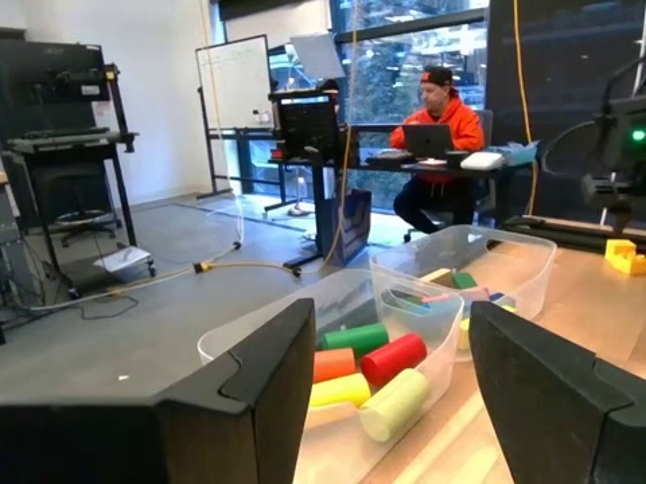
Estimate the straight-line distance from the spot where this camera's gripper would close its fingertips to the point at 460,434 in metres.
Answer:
0.269

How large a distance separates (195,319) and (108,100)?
1.406m

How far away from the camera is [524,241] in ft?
2.122

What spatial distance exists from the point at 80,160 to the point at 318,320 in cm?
269.8

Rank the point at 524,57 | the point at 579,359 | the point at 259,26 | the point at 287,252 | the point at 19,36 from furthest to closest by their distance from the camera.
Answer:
the point at 259,26 > the point at 19,36 > the point at 287,252 > the point at 524,57 > the point at 579,359

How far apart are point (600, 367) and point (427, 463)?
0.276 metres

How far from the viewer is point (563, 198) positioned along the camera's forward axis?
2699mm

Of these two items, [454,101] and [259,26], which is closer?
[454,101]

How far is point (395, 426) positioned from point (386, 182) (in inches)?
129.39

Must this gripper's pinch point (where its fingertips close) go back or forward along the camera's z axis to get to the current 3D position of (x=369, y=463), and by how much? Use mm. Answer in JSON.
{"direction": "forward", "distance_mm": 200}

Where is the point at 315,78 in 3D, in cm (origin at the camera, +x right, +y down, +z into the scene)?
(-5.5, -129.8, 347.5)

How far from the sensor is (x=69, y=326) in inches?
95.86

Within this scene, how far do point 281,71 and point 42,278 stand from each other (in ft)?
8.732

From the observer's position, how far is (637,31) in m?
2.360

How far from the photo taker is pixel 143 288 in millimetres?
2894

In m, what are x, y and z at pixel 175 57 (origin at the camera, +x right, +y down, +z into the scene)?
(-1.523, -1.919, 4.587)

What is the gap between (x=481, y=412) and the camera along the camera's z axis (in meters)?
0.349

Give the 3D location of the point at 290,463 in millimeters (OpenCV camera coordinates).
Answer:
(-6, 42, 83)

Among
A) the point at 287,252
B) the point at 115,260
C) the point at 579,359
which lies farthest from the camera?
the point at 287,252

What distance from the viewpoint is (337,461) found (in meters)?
0.312

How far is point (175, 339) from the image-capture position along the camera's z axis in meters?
2.213

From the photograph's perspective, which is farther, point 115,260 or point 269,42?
point 269,42

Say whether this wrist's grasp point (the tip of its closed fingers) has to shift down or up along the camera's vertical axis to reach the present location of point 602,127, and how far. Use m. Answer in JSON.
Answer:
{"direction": "up", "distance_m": 0.158}

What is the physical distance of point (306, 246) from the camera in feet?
11.412

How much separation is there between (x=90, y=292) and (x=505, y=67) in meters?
3.095

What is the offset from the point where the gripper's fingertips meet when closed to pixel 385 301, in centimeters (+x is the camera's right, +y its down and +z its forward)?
(4.7, 3.9, 32.3)

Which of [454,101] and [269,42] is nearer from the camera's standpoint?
[454,101]
